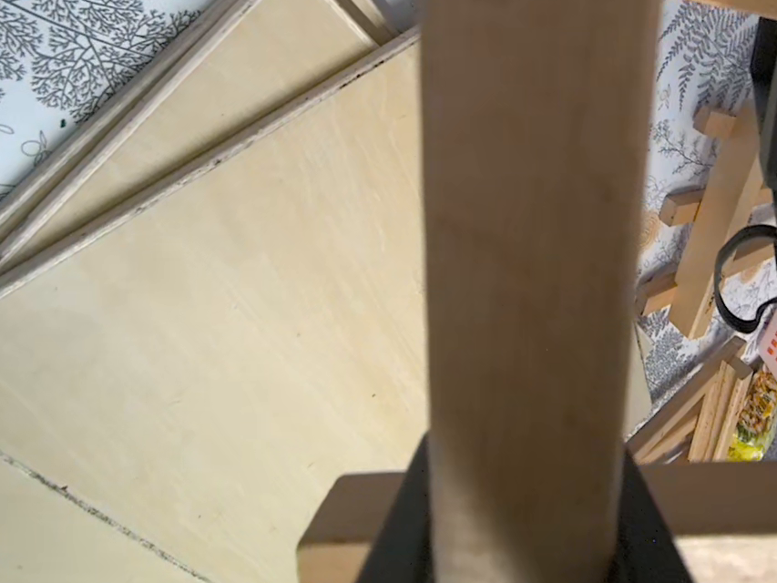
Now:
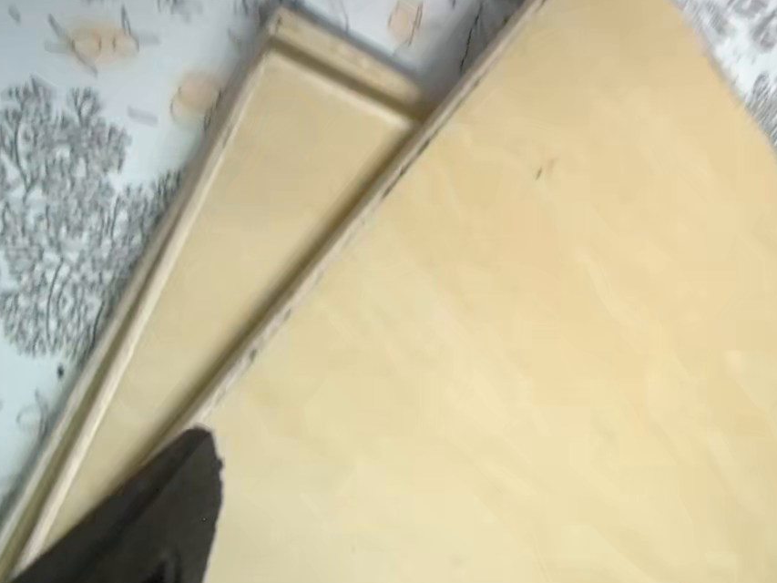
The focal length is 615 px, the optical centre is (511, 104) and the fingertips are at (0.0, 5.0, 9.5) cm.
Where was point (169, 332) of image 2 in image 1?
[160, 127]
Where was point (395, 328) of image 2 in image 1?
[315, 176]
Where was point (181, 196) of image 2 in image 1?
[193, 33]
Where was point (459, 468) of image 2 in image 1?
[323, 278]
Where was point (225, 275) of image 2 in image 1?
[210, 101]
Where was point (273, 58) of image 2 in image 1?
out of view
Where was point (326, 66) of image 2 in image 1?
out of view
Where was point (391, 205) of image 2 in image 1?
[341, 95]
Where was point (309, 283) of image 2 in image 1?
[270, 128]
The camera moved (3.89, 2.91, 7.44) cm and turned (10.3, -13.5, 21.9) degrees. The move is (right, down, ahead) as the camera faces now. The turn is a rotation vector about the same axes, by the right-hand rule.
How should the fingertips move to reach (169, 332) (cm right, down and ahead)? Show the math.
Match in image 1: (160, 127)
Lens distortion: small
With the camera's turn undone = (160, 127) rotated by (-10.3, 13.5, -21.9) degrees = (371, 327)
Shift in x = 371 - 169 = 202 px
Pixels from centre = 371 - 511 = -140 px
Depth = (focal length · move right - pixels from centre · move ahead) / shift = (615 · 3.89 - (-140) · 7.44) / 202 = (2392.35 - (-1041.6)) / 202 = 3433.95 / 202 = 17.0 cm
Right of the camera ≈ -9.5 cm
Down from the camera ≈ 5.9 cm
From the fingertips = (right, down, depth) - fingertips = (-9.5, 5.9, 17.0) - (0.0, 5.0, 9.5) = (-9.5, 0.9, 7.5) cm
Would closing now pinch that exact spot? no
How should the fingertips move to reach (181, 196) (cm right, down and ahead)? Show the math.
Match in image 1: (193, 33)
Lens distortion: small
With the camera's turn undone = (193, 33) rotated by (-10.3, 13.5, -21.9) degrees = (371, 231)
Shift in x = 371 - 181 = 190 px
Pixels from centre = 371 - 511 = -140 px
Depth = (focal length · move right - pixels from centre · move ahead) / shift = (615 · 3.89 - (-140) · 7.44) / 190 = (2392.35 - (-1041.6)) / 190 = 3433.95 / 190 = 18.1 cm
Right of the camera ≈ -9.7 cm
Down from the camera ≈ 2.5 cm
From the fingertips = (right, down, depth) - fingertips = (-9.7, 2.5, 18.1) - (0.0, 5.0, 9.5) = (-9.7, -2.5, 8.6) cm
Would closing now pinch that exact spot? no
